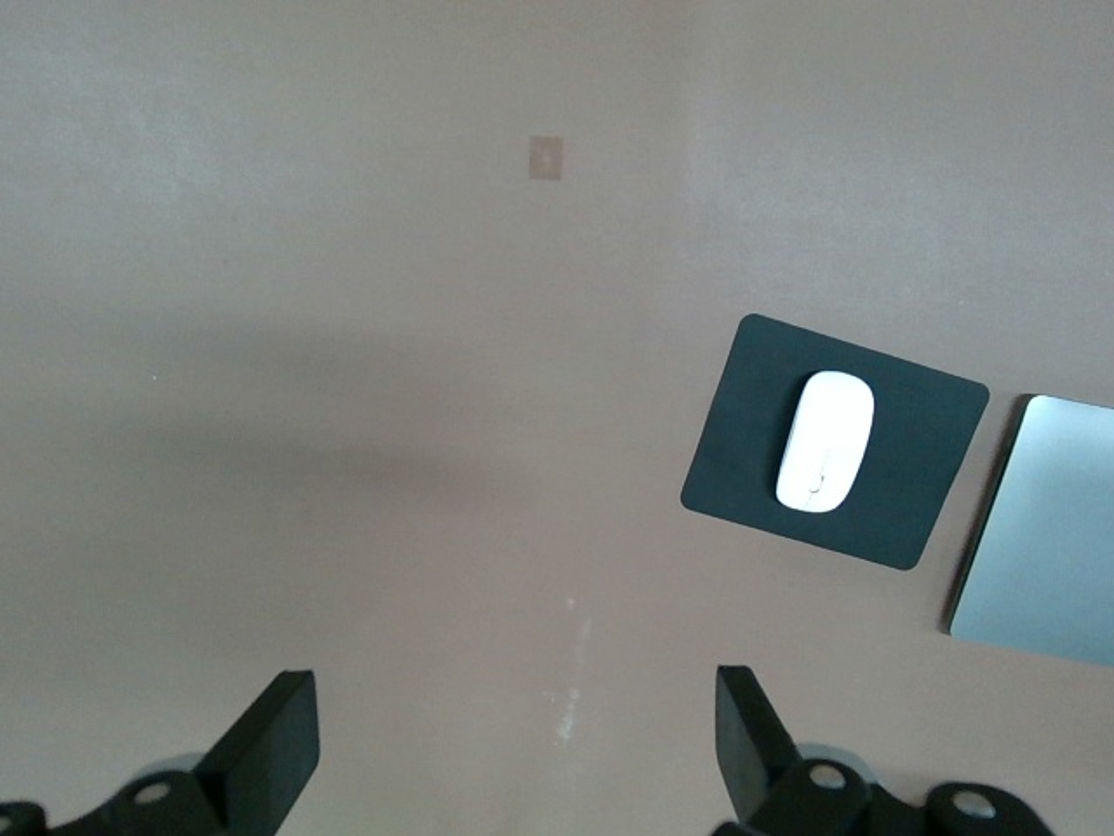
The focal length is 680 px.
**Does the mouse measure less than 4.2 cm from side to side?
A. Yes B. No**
B

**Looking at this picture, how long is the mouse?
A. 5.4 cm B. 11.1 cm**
B

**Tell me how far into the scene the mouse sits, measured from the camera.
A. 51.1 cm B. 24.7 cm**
A

